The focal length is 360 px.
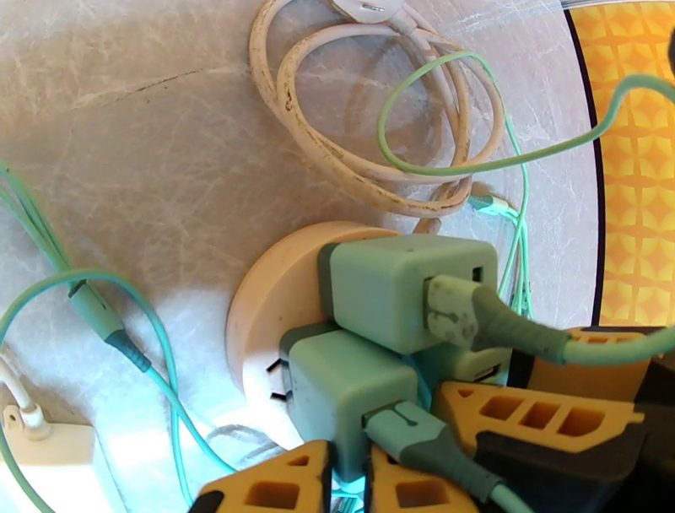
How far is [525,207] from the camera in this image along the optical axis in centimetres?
23.7

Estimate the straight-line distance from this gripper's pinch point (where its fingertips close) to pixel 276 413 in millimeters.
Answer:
42

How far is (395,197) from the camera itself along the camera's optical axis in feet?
0.475

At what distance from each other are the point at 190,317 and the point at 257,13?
132mm

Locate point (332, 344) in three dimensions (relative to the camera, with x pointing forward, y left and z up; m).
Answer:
(0.105, 0.002, -0.022)

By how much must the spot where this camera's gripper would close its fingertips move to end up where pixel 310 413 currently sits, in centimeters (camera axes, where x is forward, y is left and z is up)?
(0.7, 1.1, 0.7)

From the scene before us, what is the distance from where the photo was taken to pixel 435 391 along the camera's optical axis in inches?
3.91

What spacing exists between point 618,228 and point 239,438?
556 mm

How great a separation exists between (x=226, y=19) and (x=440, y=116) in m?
0.127

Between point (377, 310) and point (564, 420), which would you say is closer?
point (564, 420)

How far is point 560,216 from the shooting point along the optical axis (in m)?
0.289

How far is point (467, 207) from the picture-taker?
0.675ft

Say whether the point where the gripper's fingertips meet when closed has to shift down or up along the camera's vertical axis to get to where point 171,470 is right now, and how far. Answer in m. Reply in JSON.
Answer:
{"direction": "down", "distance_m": 0.043}

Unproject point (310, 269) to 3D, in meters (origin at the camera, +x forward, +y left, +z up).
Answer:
(0.120, 0.010, 0.000)

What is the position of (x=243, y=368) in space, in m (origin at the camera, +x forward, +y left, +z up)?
(0.115, 0.033, -0.033)

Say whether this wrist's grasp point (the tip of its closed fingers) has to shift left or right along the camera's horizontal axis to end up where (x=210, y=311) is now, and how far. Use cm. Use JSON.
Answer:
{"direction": "left", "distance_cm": 5.3}

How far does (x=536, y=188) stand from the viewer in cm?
25.4

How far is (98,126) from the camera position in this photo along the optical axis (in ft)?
0.318

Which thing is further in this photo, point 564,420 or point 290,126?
point 290,126

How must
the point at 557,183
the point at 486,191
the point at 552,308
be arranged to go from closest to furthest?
the point at 486,191 → the point at 557,183 → the point at 552,308

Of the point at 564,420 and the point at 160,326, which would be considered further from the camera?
the point at 160,326

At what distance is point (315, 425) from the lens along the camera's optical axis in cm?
9.5

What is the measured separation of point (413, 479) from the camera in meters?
0.068

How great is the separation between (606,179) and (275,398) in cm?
54.5

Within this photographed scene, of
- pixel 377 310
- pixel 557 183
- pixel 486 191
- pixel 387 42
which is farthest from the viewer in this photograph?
pixel 557 183

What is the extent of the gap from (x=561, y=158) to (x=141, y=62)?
345 mm
